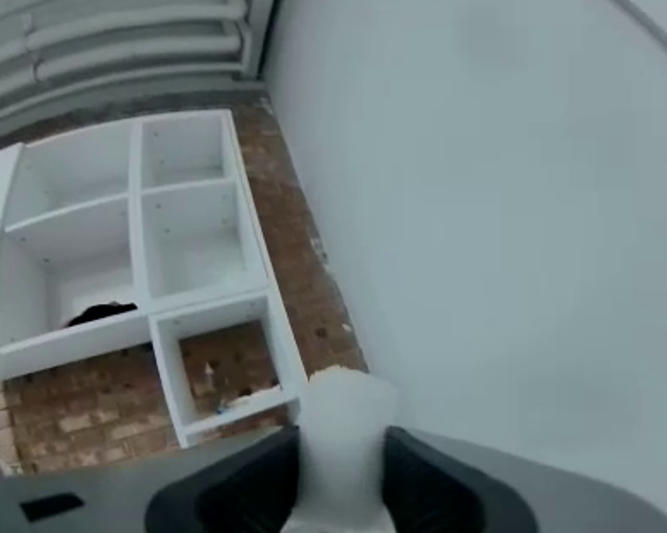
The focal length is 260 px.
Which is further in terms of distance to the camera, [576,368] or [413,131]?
[413,131]

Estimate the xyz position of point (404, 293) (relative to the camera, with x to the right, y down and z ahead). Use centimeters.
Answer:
(18.4, 6.7, 65.1)

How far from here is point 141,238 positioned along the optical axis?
53.3cm

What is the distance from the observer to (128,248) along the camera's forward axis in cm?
70.3

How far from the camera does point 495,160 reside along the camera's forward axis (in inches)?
15.21

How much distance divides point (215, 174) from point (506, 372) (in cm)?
107.7

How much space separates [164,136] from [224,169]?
0.229 meters

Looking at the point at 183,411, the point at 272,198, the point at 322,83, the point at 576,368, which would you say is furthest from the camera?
the point at 272,198

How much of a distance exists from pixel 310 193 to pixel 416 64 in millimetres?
656

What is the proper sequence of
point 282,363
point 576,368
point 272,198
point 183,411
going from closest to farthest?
point 576,368
point 183,411
point 282,363
point 272,198

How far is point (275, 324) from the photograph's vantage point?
0.576m

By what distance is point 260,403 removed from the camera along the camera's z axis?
48.1 centimetres

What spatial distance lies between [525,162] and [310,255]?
2.538ft

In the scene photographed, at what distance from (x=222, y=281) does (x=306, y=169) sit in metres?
0.570

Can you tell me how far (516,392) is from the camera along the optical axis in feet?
1.273

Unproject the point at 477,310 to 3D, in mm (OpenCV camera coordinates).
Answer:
(280, 81, 462)

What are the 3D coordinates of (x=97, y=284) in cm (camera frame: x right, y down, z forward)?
(-72.0, 3.3, 63.5)

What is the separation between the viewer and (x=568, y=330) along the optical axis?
1.005 feet

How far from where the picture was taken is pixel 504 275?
0.404 metres

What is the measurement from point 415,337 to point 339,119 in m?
0.690

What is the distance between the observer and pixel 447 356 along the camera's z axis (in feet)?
1.772

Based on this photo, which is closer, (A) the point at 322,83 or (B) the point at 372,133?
(B) the point at 372,133

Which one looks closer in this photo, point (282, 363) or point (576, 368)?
point (576, 368)
